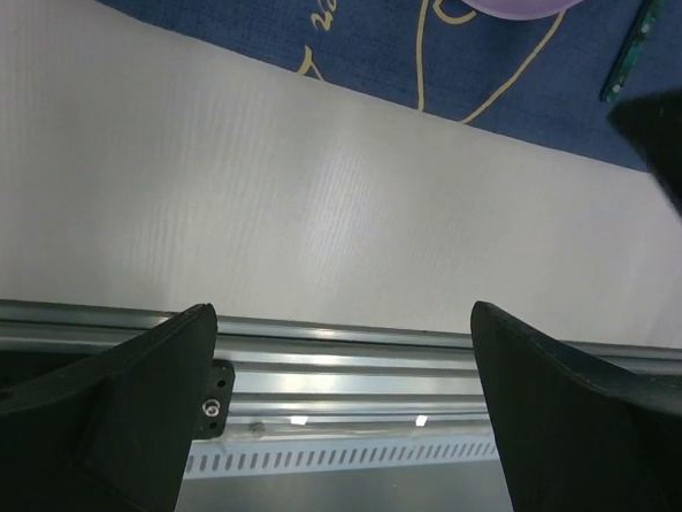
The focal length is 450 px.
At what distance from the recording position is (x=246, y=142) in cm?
29.4

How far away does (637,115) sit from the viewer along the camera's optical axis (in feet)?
0.663

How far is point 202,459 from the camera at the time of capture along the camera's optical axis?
14.89 inches

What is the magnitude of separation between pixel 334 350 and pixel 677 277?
0.407 metres

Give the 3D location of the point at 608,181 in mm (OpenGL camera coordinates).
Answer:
(247, 69, -411)

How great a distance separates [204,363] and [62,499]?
0.219 ft

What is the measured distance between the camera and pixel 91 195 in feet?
0.904

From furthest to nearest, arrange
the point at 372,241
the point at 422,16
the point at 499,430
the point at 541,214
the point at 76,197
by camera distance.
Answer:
the point at 541,214
the point at 372,241
the point at 422,16
the point at 76,197
the point at 499,430

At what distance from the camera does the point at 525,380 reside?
105mm

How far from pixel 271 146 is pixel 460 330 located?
24.6 centimetres

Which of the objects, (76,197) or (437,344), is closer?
(76,197)

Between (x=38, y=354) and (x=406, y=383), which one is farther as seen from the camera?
(x=406, y=383)

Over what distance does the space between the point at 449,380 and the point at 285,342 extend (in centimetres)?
17.7

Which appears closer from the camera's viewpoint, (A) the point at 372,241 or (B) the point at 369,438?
(A) the point at 372,241

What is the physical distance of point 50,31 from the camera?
0.238 m

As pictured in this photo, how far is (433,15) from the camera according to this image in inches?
11.73

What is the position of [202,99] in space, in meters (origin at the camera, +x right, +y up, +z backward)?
(-0.085, 0.096, -0.275)

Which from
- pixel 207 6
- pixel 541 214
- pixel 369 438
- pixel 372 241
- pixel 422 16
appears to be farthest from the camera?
pixel 369 438

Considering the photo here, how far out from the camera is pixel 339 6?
10.94 inches

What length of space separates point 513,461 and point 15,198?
29.4 centimetres

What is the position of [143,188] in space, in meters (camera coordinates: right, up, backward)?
(-0.126, 0.043, -0.284)

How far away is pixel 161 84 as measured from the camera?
265mm

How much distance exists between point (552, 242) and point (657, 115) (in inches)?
9.27
